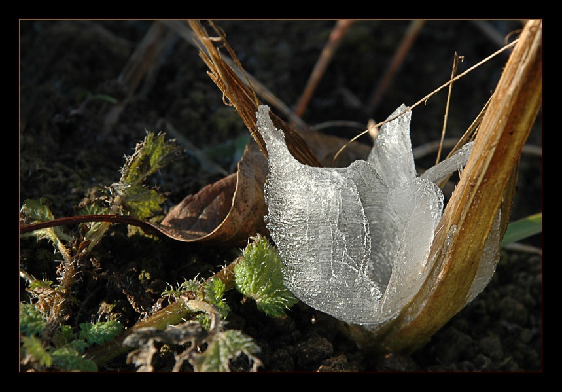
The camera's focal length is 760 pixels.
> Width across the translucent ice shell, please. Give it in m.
Approximately 0.063 meters.
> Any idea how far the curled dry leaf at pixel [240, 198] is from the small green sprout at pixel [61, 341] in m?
Best guess: 0.070 meters.
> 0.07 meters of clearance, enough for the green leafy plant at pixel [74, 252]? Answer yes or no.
Yes
